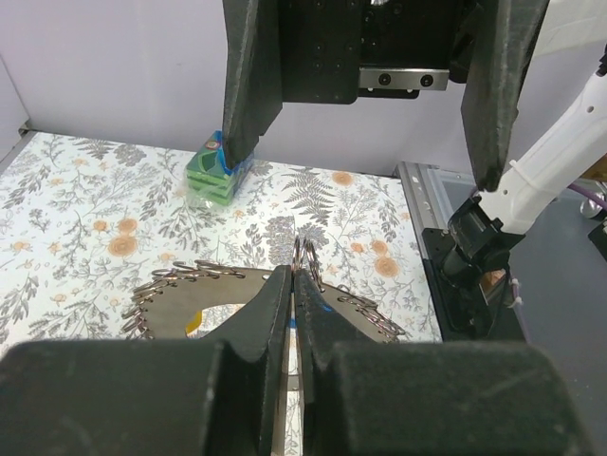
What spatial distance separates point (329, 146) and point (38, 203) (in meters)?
0.53

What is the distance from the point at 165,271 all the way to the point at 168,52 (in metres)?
0.37

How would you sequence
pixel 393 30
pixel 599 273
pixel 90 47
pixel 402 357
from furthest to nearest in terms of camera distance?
pixel 599 273 > pixel 90 47 > pixel 393 30 > pixel 402 357

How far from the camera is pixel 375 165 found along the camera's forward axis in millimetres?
805

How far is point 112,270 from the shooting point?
517 mm

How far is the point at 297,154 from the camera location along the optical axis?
782mm

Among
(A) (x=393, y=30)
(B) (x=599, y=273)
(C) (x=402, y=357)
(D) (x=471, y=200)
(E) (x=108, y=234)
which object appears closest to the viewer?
(C) (x=402, y=357)

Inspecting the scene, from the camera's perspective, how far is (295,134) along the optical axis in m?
0.75

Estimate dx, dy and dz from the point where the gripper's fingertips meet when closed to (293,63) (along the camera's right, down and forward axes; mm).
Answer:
(0, -100, 31)

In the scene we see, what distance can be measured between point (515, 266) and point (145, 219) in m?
0.63

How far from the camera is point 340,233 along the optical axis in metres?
0.63

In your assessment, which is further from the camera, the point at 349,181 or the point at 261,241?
the point at 349,181

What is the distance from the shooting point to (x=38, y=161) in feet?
2.09

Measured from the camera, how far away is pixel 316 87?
18.6 centimetres

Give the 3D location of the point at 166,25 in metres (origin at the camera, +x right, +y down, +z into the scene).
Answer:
(-0.207, -0.329, 0.588)

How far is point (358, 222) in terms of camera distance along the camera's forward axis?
654 mm

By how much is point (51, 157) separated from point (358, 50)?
665mm

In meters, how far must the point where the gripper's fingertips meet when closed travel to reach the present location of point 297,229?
0.47

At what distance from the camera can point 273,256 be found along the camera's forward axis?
57.7 cm

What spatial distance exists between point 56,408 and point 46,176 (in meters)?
0.72

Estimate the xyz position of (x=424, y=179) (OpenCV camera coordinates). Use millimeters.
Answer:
(267, -109, 771)

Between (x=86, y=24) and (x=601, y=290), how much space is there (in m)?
0.97

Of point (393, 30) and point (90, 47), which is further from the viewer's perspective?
point (90, 47)

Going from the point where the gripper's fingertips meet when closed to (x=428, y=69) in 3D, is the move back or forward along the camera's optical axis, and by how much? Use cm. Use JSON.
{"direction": "forward", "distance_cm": 2.8}

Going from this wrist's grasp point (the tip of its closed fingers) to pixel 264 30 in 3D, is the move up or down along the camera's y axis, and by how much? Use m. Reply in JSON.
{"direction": "up", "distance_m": 0.095}

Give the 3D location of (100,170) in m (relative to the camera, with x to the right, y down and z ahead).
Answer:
(-0.343, -0.106, 0.646)

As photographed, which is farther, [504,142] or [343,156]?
[343,156]
